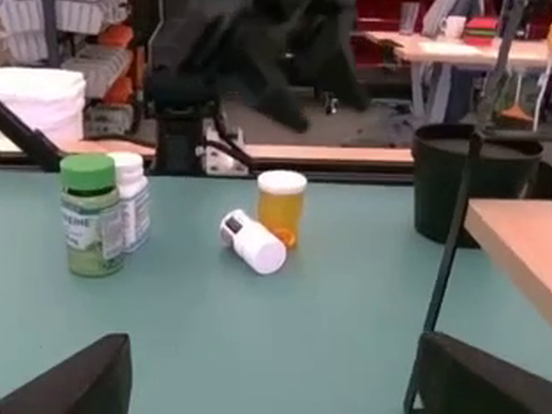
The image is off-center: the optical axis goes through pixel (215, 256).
Tell me the coordinates of the green bottle in the camera's frame of reference, where the axes are x right, y down, z forward, in meters. [-0.101, -0.045, 0.457]
